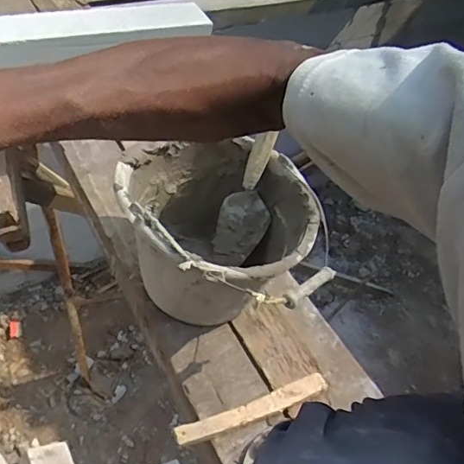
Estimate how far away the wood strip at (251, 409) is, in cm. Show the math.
Opposite edges: (176, 440), (326, 382)
Real size: about 22.0 cm
Size in the image = sqrt((326 - 176)^2 + (440 - 382)^2) = 161 px
Focal length: about 490 px
Distance from the camera = focal length * real size / size in the image = 490 * 22.0 / 161 = 67.0 cm
